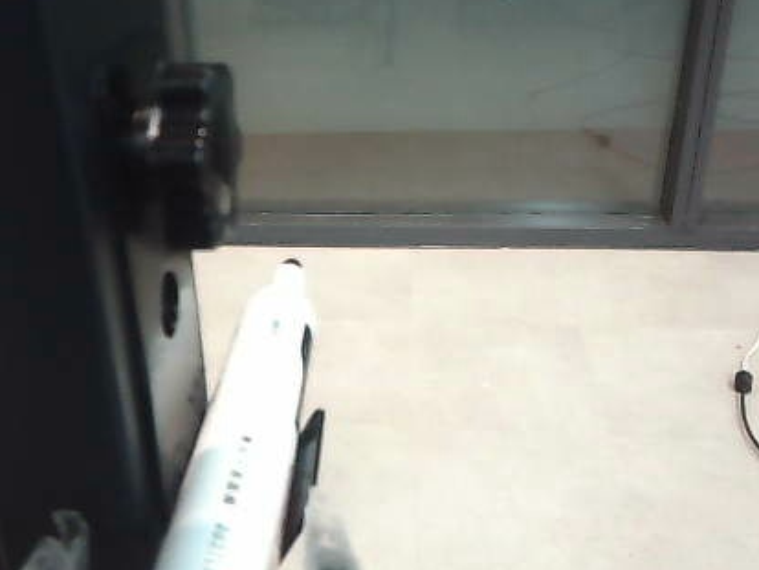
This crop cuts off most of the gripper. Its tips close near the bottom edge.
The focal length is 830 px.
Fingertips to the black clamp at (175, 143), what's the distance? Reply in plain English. 0.046 metres away.
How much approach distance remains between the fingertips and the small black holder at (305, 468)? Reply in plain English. Looks like 0.021 metres.
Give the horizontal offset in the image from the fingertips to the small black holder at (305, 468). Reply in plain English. About 0.013 metres to the right.
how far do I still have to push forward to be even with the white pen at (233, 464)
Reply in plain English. The white pen at (233, 464) is 0.015 metres ahead.
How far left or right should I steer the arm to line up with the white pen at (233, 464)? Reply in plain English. 0.003 metres to the right.
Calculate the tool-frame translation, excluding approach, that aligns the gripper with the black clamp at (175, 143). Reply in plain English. Move 0.002 metres to the left and 0.042 metres up.
